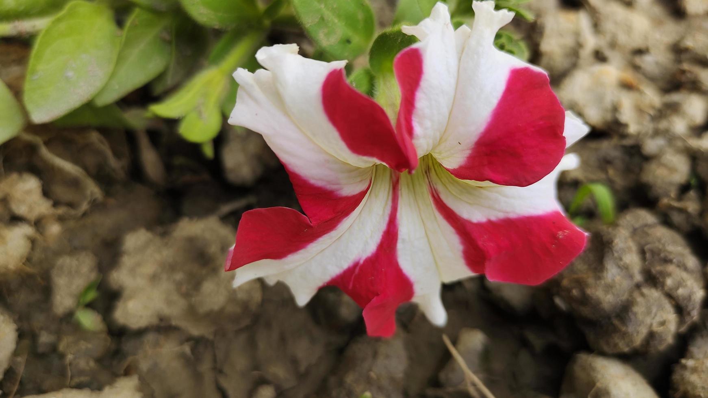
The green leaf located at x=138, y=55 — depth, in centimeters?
15.2 cm
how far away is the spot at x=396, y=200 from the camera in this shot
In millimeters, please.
130 mm
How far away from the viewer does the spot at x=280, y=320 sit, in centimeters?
16.0 cm
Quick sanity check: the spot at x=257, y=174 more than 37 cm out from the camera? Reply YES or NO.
NO
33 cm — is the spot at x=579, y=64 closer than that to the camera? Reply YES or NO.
YES
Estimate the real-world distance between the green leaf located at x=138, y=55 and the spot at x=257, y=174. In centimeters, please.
4.3 cm
